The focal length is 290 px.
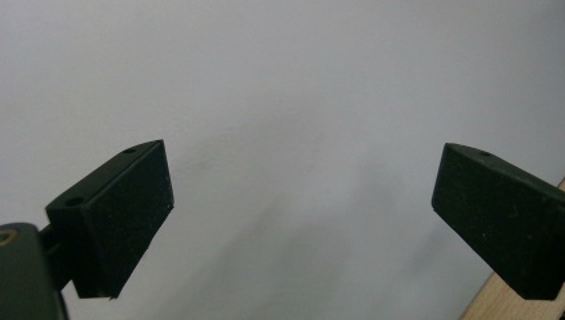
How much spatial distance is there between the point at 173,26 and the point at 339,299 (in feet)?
0.70

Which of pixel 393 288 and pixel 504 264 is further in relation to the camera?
pixel 393 288

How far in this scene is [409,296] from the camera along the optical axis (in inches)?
4.51

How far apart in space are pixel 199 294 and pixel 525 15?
26.3 centimetres

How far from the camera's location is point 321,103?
0.17 metres

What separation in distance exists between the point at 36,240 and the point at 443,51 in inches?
8.44

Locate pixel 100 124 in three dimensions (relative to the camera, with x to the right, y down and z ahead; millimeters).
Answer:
(-108, -21, 171)

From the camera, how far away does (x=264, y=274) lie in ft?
0.40

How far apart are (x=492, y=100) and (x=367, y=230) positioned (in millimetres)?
107

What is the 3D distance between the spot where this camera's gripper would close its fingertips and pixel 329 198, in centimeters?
3.1

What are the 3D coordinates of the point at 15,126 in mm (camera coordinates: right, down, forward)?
(-163, -21, 176)

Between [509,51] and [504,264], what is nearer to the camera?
[504,264]

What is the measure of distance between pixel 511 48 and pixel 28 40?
0.34m

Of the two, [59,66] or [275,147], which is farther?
[59,66]

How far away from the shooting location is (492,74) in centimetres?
17.0

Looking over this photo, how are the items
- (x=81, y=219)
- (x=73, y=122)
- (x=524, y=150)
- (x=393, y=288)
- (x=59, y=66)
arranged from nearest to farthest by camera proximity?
(x=81, y=219) < (x=393, y=288) < (x=524, y=150) < (x=73, y=122) < (x=59, y=66)

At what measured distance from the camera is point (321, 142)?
6.06 inches

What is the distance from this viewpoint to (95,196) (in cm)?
6.4

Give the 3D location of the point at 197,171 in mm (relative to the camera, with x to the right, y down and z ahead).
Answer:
(-43, 6, 150)

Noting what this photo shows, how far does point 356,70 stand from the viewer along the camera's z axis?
0.18 meters

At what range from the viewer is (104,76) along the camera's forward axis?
0.631 ft

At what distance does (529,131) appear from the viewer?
148 millimetres

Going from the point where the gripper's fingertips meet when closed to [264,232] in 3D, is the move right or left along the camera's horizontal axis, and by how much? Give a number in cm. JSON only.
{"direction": "left", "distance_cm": 1.8}

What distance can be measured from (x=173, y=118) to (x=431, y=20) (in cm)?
18.4

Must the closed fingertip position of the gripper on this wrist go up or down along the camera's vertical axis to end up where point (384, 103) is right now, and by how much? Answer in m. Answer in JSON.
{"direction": "up", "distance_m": 0.039}

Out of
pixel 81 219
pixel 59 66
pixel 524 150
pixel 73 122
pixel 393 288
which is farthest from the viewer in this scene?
pixel 59 66

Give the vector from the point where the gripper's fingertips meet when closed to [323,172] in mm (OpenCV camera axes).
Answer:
(10, 0, 32)
